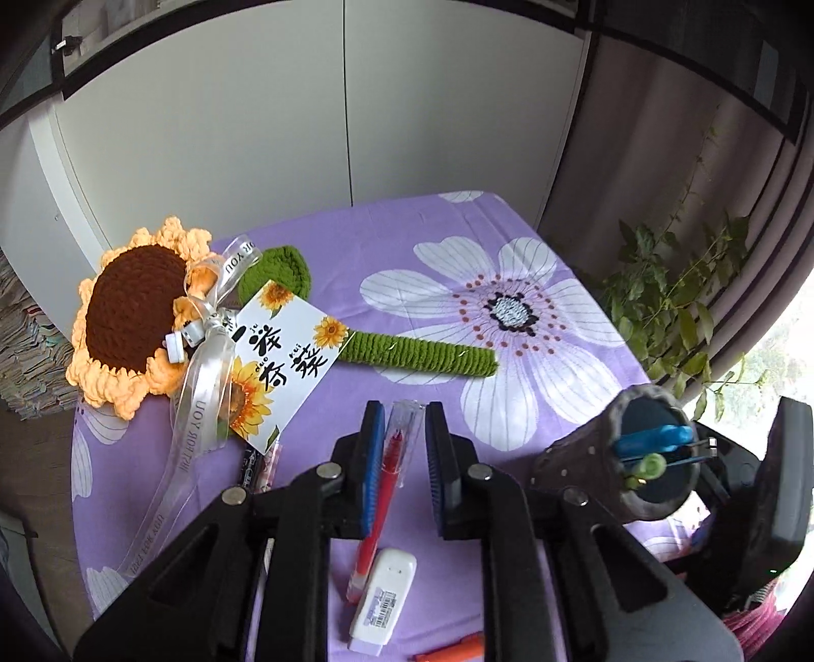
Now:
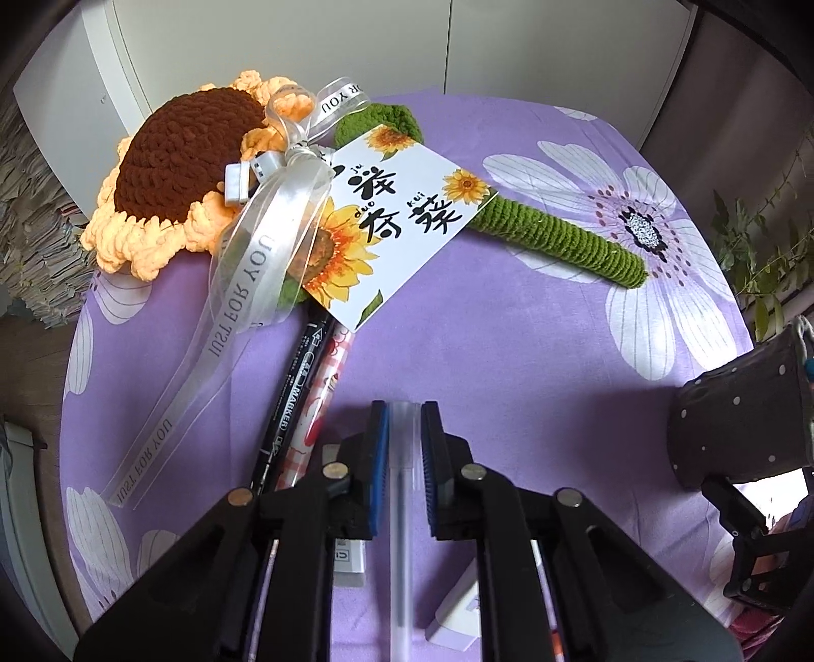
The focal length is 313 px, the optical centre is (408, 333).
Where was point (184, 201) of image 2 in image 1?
[142, 358]
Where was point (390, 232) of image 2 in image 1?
[279, 381]
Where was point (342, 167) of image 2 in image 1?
[244, 327]
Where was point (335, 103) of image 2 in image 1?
[235, 263]
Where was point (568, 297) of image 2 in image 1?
[424, 400]
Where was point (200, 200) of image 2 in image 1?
[152, 356]
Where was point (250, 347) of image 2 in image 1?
[206, 464]
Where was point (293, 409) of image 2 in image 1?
hidden
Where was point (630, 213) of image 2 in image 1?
[496, 298]
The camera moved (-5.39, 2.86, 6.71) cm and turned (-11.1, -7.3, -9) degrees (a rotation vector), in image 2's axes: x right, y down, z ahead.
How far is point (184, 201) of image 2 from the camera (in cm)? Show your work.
Same point in image 1: (142, 358)
Lens distortion: too large to triangulate
Depth by eye: about 14.0 cm
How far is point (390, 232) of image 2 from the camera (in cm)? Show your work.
Same point in image 1: (279, 381)
Lens distortion: too large to triangulate
Depth by eye: about 14.2 cm
